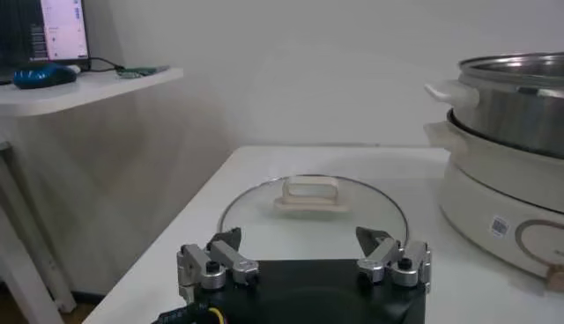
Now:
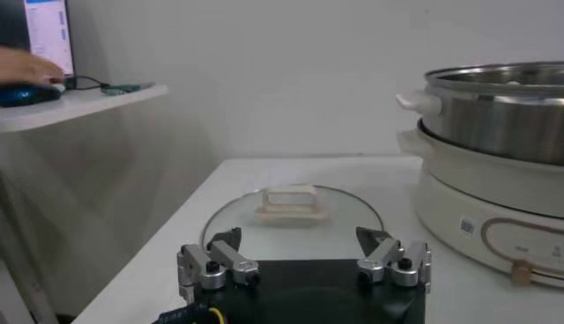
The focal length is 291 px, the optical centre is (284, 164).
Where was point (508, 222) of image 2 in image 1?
[548, 224]
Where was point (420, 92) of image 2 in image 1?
[453, 83]
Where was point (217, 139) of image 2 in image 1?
[231, 125]
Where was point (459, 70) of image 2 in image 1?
[497, 59]
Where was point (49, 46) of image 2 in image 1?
[63, 25]
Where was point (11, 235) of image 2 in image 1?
[28, 215]
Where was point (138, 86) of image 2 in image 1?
[154, 69]
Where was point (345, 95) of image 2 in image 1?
[365, 83]
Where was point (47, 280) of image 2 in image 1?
[62, 259]
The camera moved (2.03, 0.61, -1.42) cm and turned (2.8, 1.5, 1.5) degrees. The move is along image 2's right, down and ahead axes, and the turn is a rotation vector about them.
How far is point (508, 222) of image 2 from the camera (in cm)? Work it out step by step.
In image 1: (548, 224)
Lens distortion: small
Corrected for the turn = (548, 224) rotated by (-2.8, -1.5, -1.5) degrees = (539, 231)
Parallax in x = 539 - 508 = 31 px
Pixels from centre = 539 - 284 = 255 px
Depth = (focal length * move right - pixels from centre * move ahead) / parallax = (291 * 2.03 - 255 * (-1.42)) / 31 = (590.73 - (-362.1)) / 31 = 952.83 / 31 = 30.7 cm
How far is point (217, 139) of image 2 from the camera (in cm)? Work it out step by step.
In image 1: (231, 125)
Lens distortion: small
Corrected for the turn = (231, 125) rotated by (-2.8, -1.5, -1.5) degrees = (223, 141)
Parallax in x = 223 - 217 = 6 px, too small to triangulate
Estimated depth: about 79.3 cm
